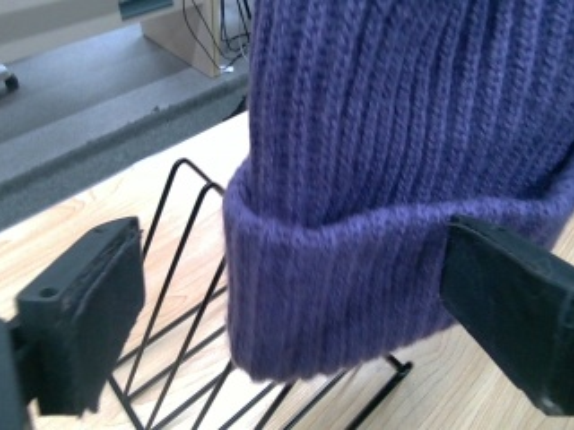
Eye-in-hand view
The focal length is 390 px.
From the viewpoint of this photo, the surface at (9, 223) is 1079 millimetres away.
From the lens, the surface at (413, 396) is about 318 millimetres away.
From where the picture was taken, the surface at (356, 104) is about 101 millimetres away.
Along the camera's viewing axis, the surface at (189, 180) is 451 millimetres out.
